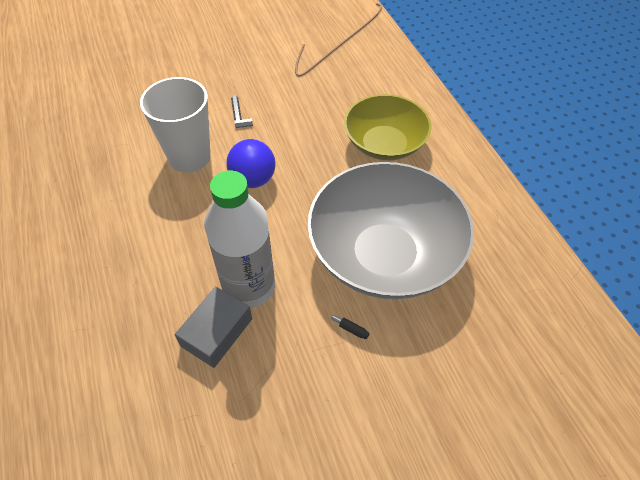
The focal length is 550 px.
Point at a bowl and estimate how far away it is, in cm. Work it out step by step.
Location: (387, 126)
Edge pixels: (345, 127), (430, 127)
Apparent size = 430 − 345 = 85 px
Physical size ≈ 10.4 cm
Depth = focal length × physical size ÷ apparent size = 550 × 10.4 ÷ 85 = 67.3 cm
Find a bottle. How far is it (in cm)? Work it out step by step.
Location: (239, 240)
Edge pixels: (210, 246), (268, 231)
Apparent size = √((268 − 210)² + (246 − 231)²) = 60 px
Physical size ≈ 5.2 cm
Depth = focal length × physical size ÷ apparent size = 550 × 5.2 ÷ 60 = 47.7 cm
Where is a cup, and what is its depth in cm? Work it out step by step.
Location: (183, 133)
Edge pixels: (163, 79), (206, 164)
Apparent size = √((206 − 163)² + (164 − 79)²) = 95 px
Physical size ≈ 10.9 cm
Depth = focal length × physical size ÷ apparent size = 550 × 10.9 ÷ 95 = 63.1 cm
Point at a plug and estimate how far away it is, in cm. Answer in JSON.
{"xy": [351, 327], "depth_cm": 54.4}
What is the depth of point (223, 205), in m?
0.449
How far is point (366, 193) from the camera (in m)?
0.626
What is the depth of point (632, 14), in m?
2.389
